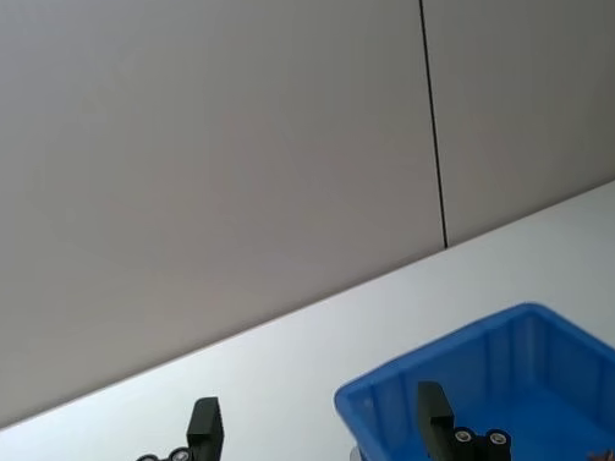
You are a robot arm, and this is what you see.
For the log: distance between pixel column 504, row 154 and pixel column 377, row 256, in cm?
20.7

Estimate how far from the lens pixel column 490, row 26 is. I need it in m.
0.537

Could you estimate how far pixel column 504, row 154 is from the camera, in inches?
23.8

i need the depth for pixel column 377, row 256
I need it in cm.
57.9

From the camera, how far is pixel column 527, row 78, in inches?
22.8

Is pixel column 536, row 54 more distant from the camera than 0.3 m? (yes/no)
Yes

